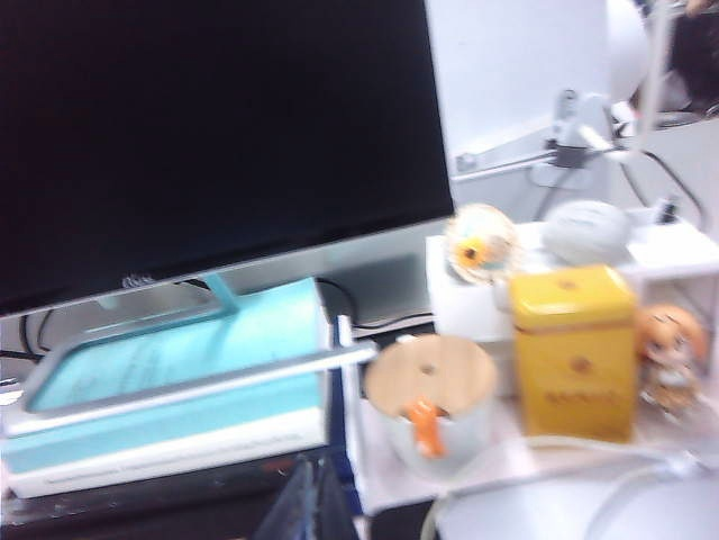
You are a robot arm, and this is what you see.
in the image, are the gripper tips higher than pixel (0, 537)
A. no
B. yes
B
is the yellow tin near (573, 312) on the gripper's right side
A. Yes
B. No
A
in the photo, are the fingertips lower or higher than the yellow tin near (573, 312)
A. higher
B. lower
B
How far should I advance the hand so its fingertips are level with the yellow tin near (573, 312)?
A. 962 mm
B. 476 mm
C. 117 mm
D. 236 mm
D
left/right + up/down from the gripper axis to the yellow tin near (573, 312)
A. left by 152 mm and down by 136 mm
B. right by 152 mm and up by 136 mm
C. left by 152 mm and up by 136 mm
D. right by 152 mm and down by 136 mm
D
